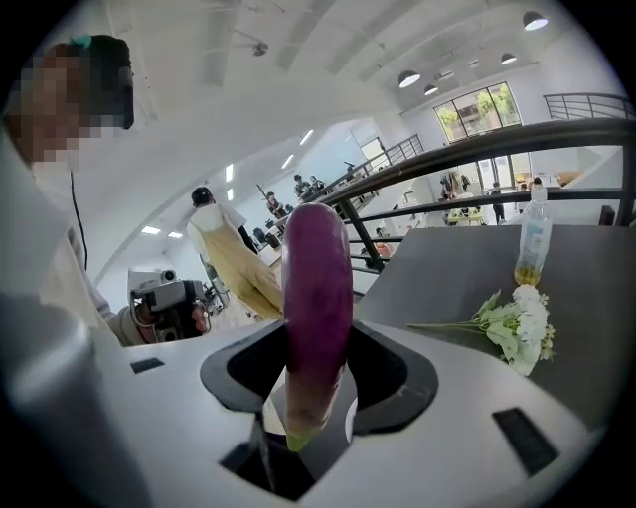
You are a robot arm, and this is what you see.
From where the picture was taken, the eggplant at pixel [316, 297] is about 7 cm away.
Point [230, 146] has a depth from the camera of 176 cm.
Of point [367, 124] and point [446, 195], the more distant from the viewpoint is point [446, 195].
Checking point [450, 292] against point [215, 143], the farther from the camera turns out to be point [215, 143].
The picture puts point [328, 370] at a depth of 8 cm.
